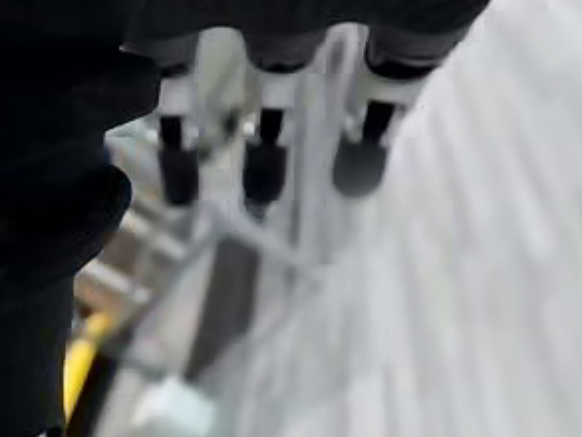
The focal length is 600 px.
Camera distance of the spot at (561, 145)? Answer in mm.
1041 mm

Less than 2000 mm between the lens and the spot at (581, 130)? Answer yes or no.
yes

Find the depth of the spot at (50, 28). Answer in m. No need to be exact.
0.06 m

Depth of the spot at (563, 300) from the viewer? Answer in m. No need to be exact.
0.88 m

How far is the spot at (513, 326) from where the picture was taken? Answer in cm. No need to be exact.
92 cm

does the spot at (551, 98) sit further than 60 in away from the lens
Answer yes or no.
no

